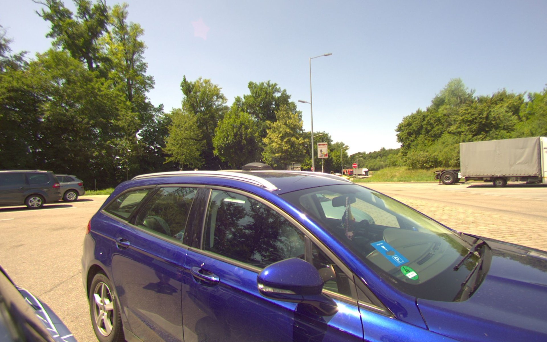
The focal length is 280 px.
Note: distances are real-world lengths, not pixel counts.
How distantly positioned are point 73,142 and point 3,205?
19.0 m

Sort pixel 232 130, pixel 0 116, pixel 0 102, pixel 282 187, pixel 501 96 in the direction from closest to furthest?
pixel 282 187
pixel 0 116
pixel 0 102
pixel 232 130
pixel 501 96

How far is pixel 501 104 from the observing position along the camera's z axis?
39.2 meters

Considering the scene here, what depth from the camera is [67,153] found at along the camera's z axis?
79.3 feet

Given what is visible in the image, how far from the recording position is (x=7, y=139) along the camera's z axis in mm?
21159

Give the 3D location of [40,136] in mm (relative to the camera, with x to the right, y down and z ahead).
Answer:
(-19676, -2794, 24462)

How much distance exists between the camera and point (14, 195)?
40.0 ft

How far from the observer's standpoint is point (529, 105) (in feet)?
118

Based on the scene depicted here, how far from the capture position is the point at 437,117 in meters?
47.4

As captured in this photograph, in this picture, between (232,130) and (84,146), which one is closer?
(84,146)

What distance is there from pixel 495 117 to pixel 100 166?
45.4m

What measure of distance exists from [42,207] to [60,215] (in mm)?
3713

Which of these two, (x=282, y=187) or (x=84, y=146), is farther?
(x=84, y=146)

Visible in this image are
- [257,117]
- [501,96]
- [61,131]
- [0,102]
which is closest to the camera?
[0,102]

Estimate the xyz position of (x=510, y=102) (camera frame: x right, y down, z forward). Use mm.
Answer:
(32106, -8757, 37748)

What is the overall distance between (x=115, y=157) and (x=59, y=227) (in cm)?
2409

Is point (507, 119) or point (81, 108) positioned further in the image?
point (507, 119)

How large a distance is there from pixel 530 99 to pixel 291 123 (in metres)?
37.4

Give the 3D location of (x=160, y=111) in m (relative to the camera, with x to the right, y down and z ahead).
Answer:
(-16.49, -8.58, 42.97)

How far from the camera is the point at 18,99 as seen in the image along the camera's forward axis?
71.3ft

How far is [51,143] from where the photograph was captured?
2536cm

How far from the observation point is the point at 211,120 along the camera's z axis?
5357cm

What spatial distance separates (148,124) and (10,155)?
19802 mm
